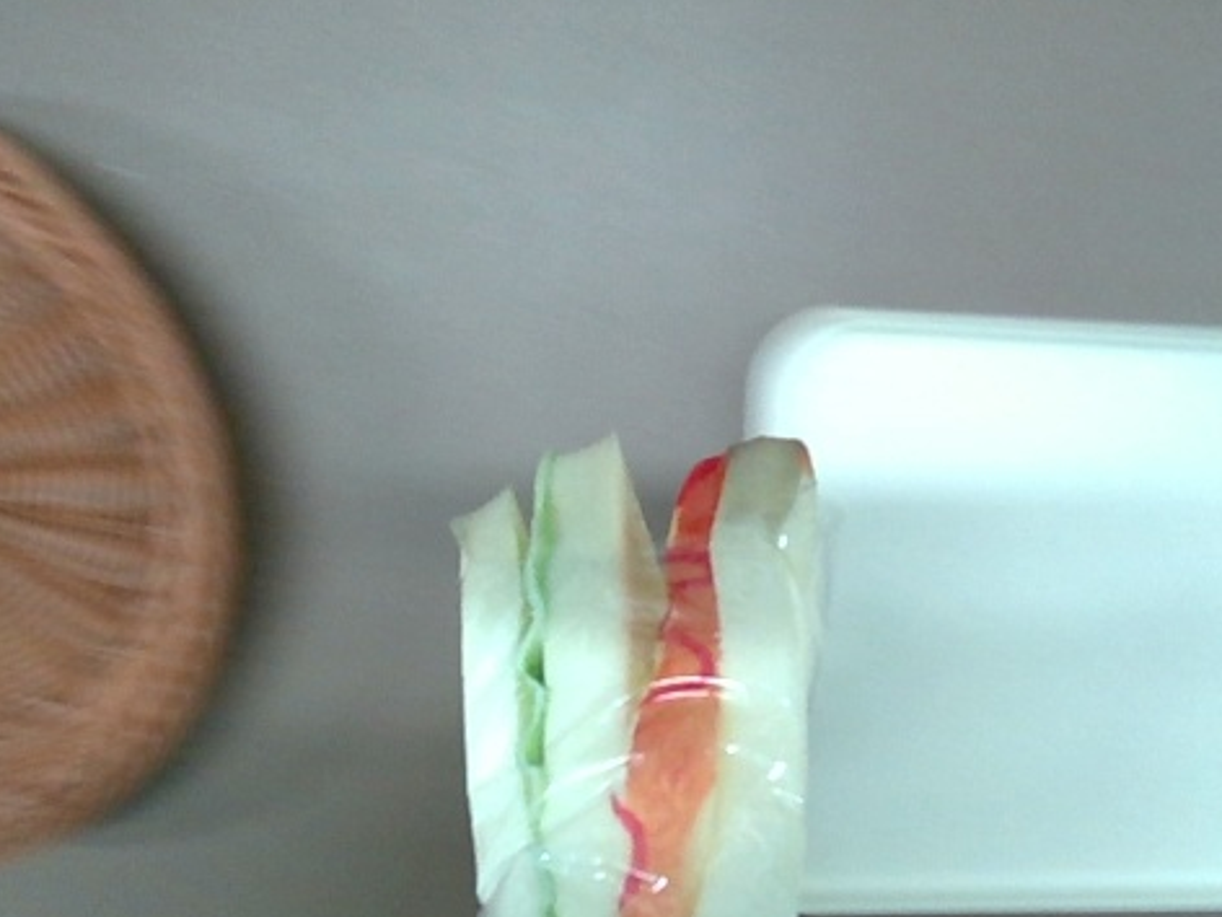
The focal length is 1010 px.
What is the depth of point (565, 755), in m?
0.115
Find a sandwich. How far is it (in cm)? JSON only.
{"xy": [640, 770], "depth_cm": 11.3}
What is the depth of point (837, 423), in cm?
41.1
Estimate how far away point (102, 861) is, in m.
0.430
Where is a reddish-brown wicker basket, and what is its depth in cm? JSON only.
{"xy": [40, 483], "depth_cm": 37.9}
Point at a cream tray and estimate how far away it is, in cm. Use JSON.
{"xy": [1166, 615], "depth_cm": 44.6}
